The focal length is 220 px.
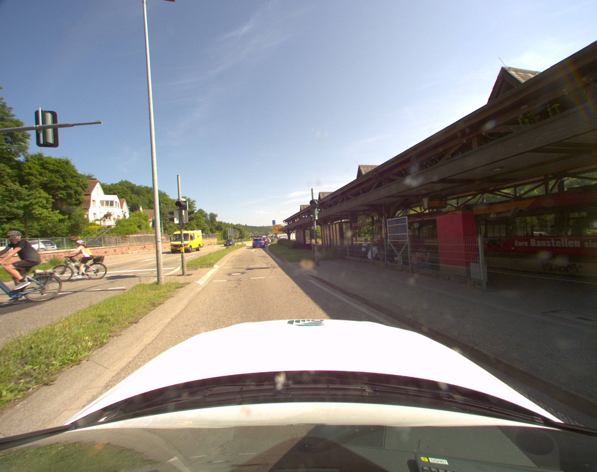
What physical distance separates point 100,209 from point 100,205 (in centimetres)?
242

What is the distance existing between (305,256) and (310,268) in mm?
3998

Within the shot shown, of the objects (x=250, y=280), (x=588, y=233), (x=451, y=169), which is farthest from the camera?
(x=588, y=233)

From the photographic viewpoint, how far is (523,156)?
4.94 meters

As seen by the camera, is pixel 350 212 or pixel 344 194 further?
pixel 344 194

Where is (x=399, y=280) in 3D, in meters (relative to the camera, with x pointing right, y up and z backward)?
(2.94, -1.38, -6.82)

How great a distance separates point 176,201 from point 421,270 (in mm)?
10216

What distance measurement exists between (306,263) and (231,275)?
4.30m

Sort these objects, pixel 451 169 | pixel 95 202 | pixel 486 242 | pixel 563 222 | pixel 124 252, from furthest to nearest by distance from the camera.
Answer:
pixel 95 202 → pixel 124 252 → pixel 486 242 → pixel 563 222 → pixel 451 169

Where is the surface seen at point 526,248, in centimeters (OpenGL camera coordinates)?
(1238, -76, -1237)

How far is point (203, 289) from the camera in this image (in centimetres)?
681

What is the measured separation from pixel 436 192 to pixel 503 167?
11.4 ft

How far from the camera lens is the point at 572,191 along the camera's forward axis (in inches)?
426

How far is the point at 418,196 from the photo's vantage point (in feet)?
31.6

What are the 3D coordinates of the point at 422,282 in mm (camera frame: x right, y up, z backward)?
(3456, -1361, -6452)

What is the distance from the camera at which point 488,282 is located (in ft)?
20.5

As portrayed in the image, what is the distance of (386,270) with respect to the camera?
8.67 m

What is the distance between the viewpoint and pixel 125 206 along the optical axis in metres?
73.5

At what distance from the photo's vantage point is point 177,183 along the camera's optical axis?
9.63 metres

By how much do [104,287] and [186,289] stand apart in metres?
3.81

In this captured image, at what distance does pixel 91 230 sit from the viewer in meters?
35.5

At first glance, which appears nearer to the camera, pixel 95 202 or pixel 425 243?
pixel 425 243

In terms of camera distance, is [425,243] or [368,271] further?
[368,271]
